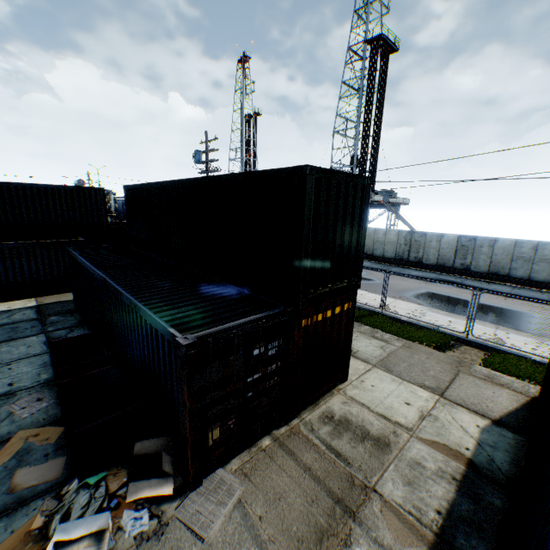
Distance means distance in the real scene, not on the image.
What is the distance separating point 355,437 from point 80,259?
11.3m

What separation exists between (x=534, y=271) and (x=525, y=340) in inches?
463

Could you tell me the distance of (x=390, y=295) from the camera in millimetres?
18016

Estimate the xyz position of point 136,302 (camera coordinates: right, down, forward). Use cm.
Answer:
(-308, 62, 611)

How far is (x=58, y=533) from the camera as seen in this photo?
13.7 ft

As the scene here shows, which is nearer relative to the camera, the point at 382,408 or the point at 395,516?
the point at 395,516

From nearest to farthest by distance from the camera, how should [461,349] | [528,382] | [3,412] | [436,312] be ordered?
1. [3,412]
2. [528,382]
3. [461,349]
4. [436,312]

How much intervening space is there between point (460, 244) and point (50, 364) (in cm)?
2712

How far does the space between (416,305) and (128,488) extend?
50.1 feet

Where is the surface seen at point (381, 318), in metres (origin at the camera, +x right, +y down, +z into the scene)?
(5.26, 2.15, 13.62)

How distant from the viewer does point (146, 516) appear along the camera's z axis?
4.68 metres

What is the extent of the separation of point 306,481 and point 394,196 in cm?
2949

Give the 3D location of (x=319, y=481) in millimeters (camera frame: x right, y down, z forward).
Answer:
(864, 4034, 5367)

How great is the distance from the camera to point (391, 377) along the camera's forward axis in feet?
28.8

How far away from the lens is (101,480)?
5.25 m

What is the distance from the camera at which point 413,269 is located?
82.9ft

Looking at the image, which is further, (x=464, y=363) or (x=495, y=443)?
(x=464, y=363)

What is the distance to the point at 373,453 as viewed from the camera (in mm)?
6031

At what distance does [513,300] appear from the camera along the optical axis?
58.2 feet

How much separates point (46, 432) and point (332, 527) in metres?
6.44

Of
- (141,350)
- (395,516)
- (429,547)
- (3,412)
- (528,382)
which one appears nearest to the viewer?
(429,547)

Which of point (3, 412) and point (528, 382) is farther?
point (528, 382)

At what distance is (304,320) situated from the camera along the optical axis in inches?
256
